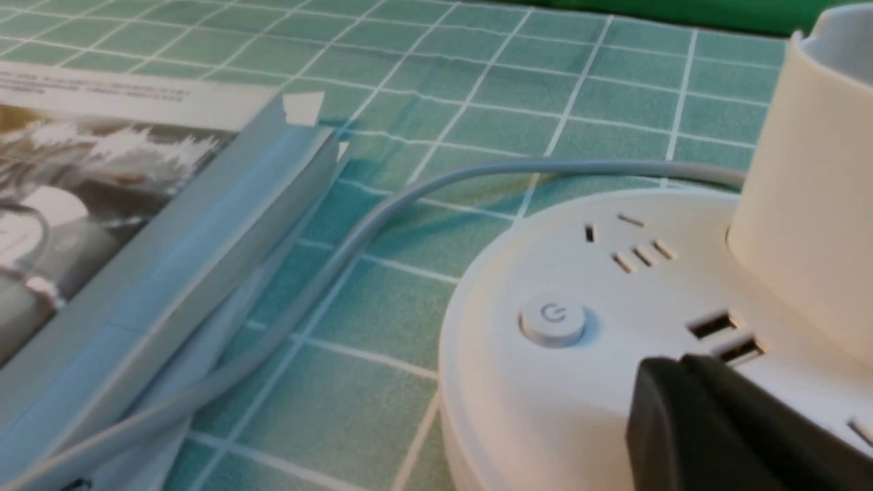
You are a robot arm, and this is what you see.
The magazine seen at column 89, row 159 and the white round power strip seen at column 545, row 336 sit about 151 mm from each other.
